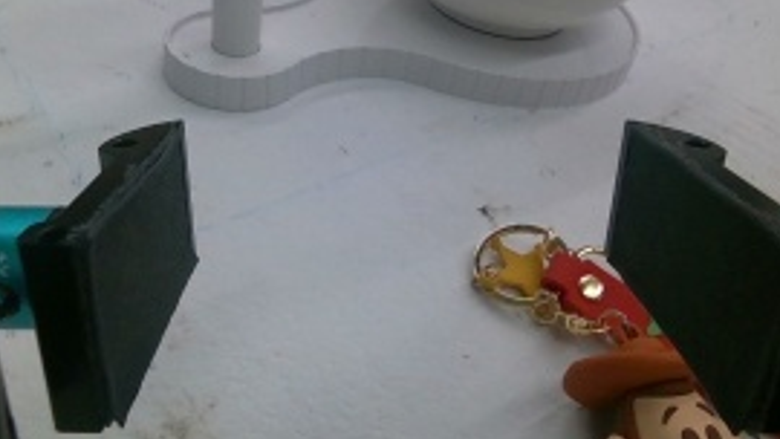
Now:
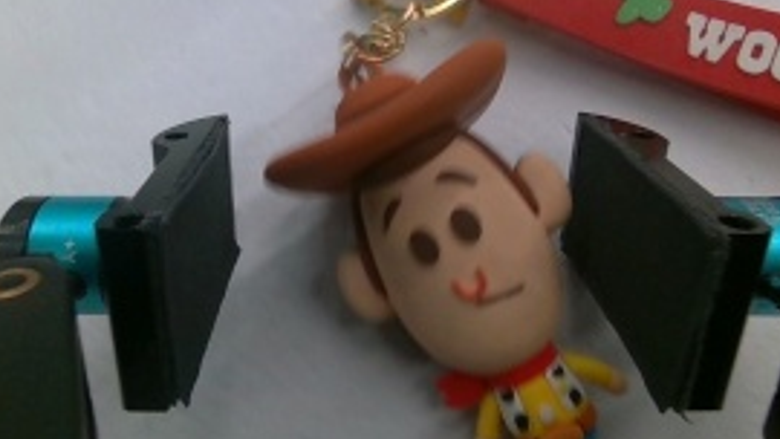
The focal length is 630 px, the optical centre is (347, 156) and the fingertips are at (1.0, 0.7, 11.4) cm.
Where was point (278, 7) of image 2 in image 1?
[421, 279]
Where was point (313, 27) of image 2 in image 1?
[446, 297]
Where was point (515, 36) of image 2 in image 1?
[579, 331]
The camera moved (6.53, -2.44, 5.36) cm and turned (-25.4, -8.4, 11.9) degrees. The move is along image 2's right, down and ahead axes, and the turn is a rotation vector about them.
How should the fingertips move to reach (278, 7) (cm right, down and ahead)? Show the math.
Same point in image 1: (421, 279)
Lens distortion: small
With the camera's turn undone = (421, 279) rotated by (25.4, 8.4, -11.9) degrees = (515, -34)
Shift in x = 515 − 278 = 237 px
Pixels from centre = 515 − 347 = 168 px
Depth = (focal length × move right − pixels from centre × move ahead) ÷ shift = (630 × 6.53 − 168 × 5.36) ÷ 237 = (4113.9 − 900.48) ÷ 237 = 3213.42 ÷ 237 = 13.6 cm
Right of the camera = (x − centre x) × depth ÷ focal length = (278 − 347) × 13.6 ÷ 630 = -1.5 cm
Down from the camera = (y − centre y) × depth ÷ focal length = (7 − 156) × 13.6 ÷ 630 = -3.2 cm
From the fingertips = (right, down, depth) − fingertips = (-1.5, -3.2, 13.6) − (1.0, 0.7, 11.4) = (-2.5, -3.9, 2.2) cm
Between the fingers? no
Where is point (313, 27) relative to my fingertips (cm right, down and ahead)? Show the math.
Same point in image 1: (446, 297)
Lens distortion: small
With the camera's turn undone = (446, 297) rotated by (25.4, 8.4, -11.9) degrees = (544, -21)
Shift in x = 544 − 313 = 231 px
Pixels from centre = 544 − 347 = 197 px
Depth = (focal length × move right − pixels from centre × move ahead) ÷ shift = (630 × 6.53 − 197 × 5.36) ÷ 231 = (4113.9 − 1055.92) ÷ 231 = 3057.98 ÷ 231 = 13.2 cm
Right of the camera = (x − centre x) × depth ÷ focal length = (313 − 347) × 13.2 ÷ 630 = -0.7 cm
Down from the camera = (y − centre y) × depth ÷ focal length = (27 − 156) × 13.2 ÷ 630 = -2.7 cm
From the fingertips = (right, down, depth) − fingertips = (-0.7, -2.7, 13.2) − (1.0, 0.7, 11.4) = (-1.7, -3.4, 1.8) cm
Between the fingers? no
